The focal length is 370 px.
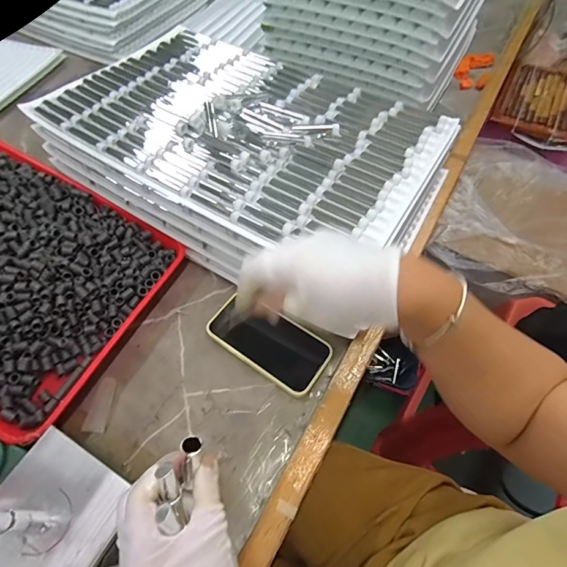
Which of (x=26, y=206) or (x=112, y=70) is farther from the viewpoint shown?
(x=112, y=70)

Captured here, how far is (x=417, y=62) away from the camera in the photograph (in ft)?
1.891

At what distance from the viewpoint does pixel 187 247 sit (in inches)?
19.61

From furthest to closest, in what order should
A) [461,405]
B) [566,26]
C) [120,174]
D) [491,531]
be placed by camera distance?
1. [566,26]
2. [120,174]
3. [491,531]
4. [461,405]

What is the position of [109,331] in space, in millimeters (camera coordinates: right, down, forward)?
(-210, 58, 452)

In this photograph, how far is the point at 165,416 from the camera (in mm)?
426

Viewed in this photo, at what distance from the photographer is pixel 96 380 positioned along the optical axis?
0.439 m

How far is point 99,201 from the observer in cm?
52.5

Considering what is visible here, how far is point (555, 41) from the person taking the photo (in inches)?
53.98

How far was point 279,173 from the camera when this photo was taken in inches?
17.67

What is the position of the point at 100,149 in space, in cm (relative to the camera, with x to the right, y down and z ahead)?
(-22.5, -16.5, 45.9)

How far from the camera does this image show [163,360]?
1.506 ft

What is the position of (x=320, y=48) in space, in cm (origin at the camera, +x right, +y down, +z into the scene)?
(6.3, -40.0, 63.5)

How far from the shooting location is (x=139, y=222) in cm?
52.0

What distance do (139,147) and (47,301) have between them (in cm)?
21.5

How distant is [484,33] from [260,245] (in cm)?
97.5

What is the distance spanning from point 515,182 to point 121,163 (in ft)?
2.856

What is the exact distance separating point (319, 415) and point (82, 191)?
440 mm

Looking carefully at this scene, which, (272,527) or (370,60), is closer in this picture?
(272,527)

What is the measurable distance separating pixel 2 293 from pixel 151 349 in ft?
0.588

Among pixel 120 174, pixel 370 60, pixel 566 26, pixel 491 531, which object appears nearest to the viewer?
pixel 491 531

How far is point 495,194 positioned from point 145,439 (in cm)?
90.6
